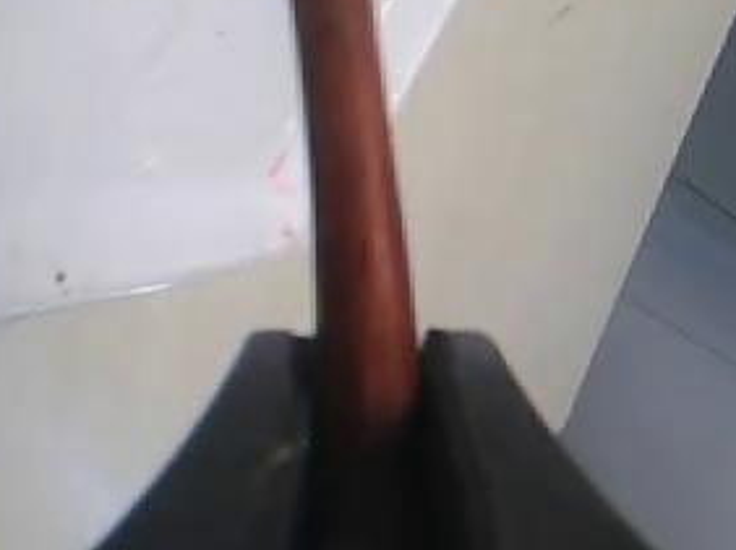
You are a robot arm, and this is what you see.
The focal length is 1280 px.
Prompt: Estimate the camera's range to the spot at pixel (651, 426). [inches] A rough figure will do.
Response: 48 in

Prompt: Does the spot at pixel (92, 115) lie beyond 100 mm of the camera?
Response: yes

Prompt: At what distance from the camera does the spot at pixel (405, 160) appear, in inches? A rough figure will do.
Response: 14 in

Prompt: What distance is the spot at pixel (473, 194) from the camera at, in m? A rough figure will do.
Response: 0.42 m

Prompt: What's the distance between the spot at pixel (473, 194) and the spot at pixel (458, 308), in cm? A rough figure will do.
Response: 7 cm

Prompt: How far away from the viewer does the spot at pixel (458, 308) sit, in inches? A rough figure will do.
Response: 19 in

